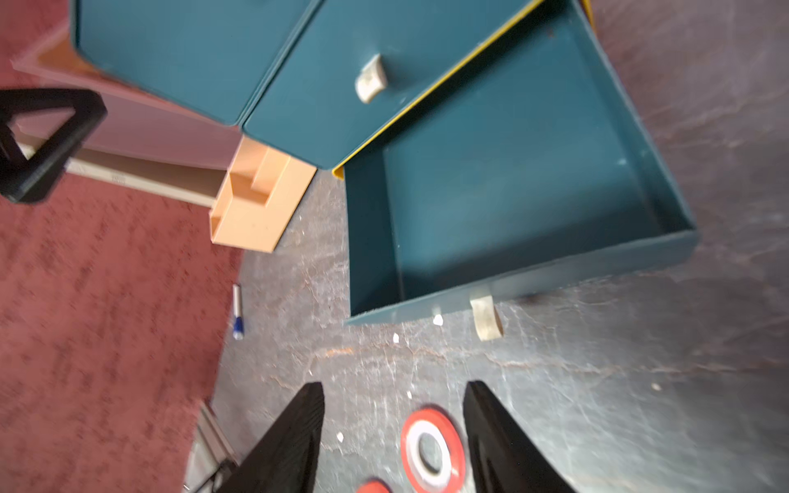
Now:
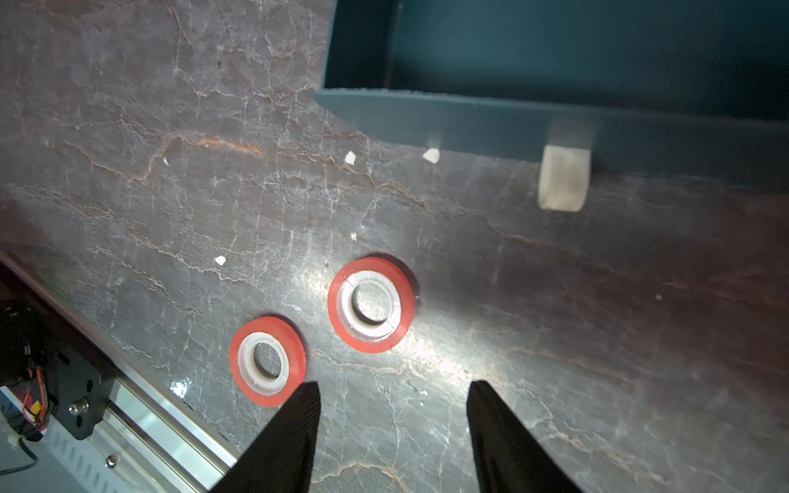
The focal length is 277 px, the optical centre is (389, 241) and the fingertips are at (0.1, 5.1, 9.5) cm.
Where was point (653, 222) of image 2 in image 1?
[606, 317]
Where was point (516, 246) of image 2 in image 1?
[514, 371]
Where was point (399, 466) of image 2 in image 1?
out of view
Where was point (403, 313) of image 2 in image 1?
[453, 456]
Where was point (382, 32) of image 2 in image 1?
[390, 262]
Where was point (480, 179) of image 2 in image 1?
[471, 326]
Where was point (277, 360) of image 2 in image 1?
out of view
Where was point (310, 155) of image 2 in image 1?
[376, 344]
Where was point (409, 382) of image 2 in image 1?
out of view
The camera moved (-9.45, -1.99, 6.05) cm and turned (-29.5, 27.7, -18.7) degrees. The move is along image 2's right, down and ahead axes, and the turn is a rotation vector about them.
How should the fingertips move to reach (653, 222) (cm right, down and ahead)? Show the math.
Same point in image 1: (606, 317)
Lens distortion: small
Without the rotation = (606, 317) rotated by (29.5, -27.7, 18.7) degrees = (430, 203)
Disparity in x = 430 - 653 = -223 px
Pixels from centre = 430 - 389 = 41 px
Depth = (focal length * move right - pixels from centre * move ahead) / disparity = (277 * (-9.45) - 41 * 6.05) / (-223) = (-2617.65 - 248.05) / (-223) = -2865.7 / (-223) = 12.9 cm
Right of the camera = (x - centre x) * depth / focal length = (653 - 389) * 12.9 / 277 = 12.3 cm
Down from the camera = (y - centre y) * depth / focal length = (222 - 241) * 12.9 / 277 = -0.9 cm
Offset = (right, down, depth) - fingertips = (12.3, -0.9, 12.9) - (0.1, 5.1, 9.5) = (12.2, -6.0, 3.4) cm
Between the fingers? no
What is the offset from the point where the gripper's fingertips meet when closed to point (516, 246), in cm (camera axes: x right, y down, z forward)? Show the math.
Same point in image 1: (514, 371)
Lens distortion: small
Without the rotation = (514, 371) rotated by (29.5, -27.7, 18.7) degrees = (349, 224)
Disparity in x = 349 - 516 = -167 px
Pixels from centre = 349 - 389 = -40 px
Depth = (focal length * move right - pixels from centre * move ahead) / disparity = (277 * (-9.45) - (-40) * 6.05) / (-167) = (-2617.65 - (-242)) / (-167) = -2375.65 / (-167) = 14.2 cm
Right of the camera = (x - centre x) * depth / focal length = (516 - 389) * 14.2 / 277 = 6.5 cm
Down from the camera = (y - centre y) * depth / focal length = (246 - 241) * 14.2 / 277 = 0.3 cm
Offset = (right, down, depth) - fingertips = (6.5, 0.3, 14.2) - (0.1, 5.1, 9.5) = (6.4, -4.8, 4.7) cm
Between the fingers? no
